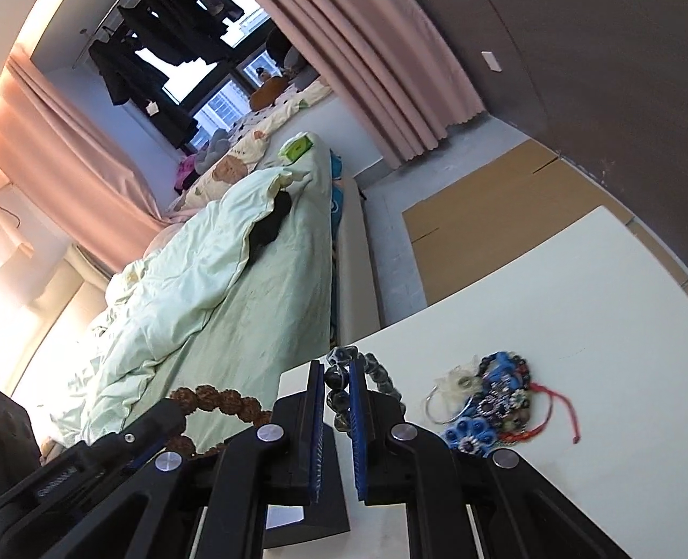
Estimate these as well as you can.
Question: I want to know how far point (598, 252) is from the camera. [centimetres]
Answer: Around 24.4 cm.

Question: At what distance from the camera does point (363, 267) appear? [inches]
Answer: 40.7 in or so.

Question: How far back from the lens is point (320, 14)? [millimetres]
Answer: That's 1136 mm.

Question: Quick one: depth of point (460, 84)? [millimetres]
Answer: 1363 mm from the camera.

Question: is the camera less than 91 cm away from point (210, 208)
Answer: no

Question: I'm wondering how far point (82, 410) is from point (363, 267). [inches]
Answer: About 47.9 in.

